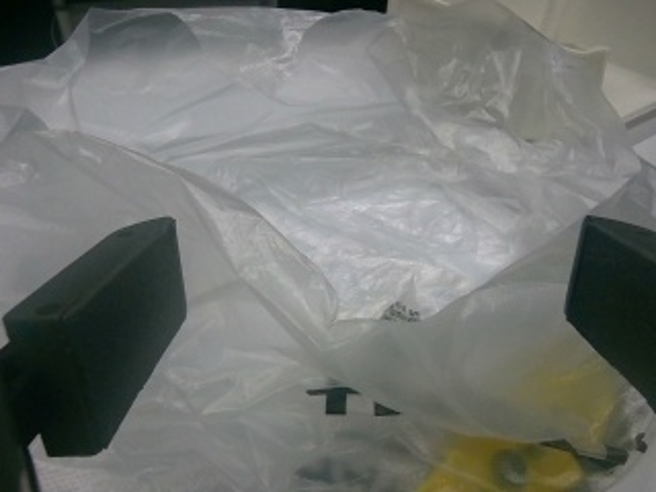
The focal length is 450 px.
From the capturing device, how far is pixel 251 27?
223mm

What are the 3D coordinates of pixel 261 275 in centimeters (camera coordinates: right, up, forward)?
(-1.6, -0.7, 10.5)

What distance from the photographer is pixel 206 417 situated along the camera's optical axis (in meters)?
0.153

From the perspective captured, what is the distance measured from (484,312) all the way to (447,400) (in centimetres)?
2.6

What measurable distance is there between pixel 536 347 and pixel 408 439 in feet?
0.184

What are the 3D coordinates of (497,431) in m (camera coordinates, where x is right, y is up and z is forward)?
(0.047, -0.051, 0.120)

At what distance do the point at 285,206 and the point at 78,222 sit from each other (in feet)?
0.466

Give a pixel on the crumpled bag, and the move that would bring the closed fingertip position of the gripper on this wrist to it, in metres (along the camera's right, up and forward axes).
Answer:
(320, 185), offset (-0.018, 0.040, 0.171)

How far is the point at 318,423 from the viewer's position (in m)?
0.155

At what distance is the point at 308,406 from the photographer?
153mm

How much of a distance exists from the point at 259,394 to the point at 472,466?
7.1 cm

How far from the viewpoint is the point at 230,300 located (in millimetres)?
140

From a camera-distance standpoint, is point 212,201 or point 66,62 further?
point 66,62

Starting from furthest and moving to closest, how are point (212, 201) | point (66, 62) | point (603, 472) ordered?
point (66, 62) > point (603, 472) > point (212, 201)

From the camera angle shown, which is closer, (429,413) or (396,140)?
(429,413)

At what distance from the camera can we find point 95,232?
5.20 inches

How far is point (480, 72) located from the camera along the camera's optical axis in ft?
0.953

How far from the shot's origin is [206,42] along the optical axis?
0.226 meters
